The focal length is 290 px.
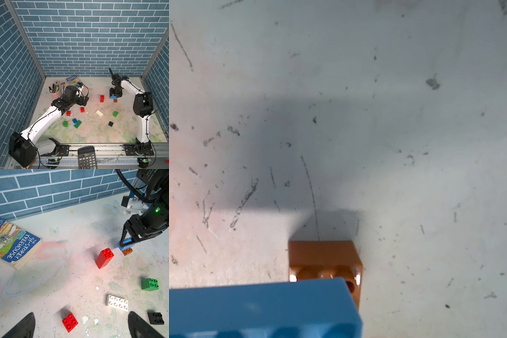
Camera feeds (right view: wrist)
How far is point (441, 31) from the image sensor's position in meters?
0.131

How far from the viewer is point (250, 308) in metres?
0.083

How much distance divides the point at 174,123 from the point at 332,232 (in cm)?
8.9

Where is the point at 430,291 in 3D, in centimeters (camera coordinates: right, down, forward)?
(4.5, 5.9, 16.7)

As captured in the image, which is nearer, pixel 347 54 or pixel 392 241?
pixel 347 54

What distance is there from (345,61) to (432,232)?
3.33 inches

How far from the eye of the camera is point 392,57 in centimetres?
13.0

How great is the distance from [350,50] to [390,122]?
33 mm

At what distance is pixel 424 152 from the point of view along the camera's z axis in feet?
0.472

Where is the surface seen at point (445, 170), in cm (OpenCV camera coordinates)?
(4.4, 0.1, 14.8)

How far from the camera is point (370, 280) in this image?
159mm

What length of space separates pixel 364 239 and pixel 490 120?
6.9cm

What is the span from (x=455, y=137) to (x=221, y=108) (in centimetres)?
10.0

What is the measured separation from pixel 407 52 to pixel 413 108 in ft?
0.068

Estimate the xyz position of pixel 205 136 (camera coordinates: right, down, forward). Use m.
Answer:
(-0.059, -0.014, 0.122)

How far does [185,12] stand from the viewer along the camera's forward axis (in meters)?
0.108

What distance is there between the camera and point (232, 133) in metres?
0.124

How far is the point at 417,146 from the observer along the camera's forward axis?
0.143m

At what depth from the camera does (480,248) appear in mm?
164

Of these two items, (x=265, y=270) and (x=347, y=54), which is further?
(x=265, y=270)
